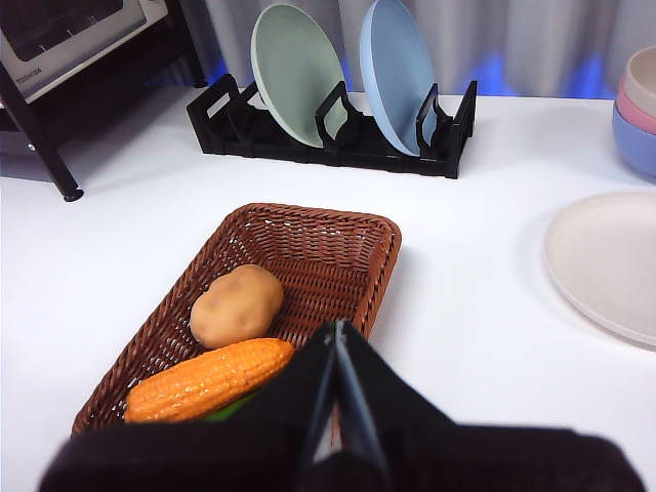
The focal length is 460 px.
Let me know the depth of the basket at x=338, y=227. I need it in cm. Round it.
47
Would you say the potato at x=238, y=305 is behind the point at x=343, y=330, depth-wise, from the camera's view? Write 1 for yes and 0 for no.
1
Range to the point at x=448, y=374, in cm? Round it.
40
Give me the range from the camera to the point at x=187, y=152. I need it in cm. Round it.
73
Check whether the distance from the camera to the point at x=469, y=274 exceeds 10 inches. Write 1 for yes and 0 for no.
1
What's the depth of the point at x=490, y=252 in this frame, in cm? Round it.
50
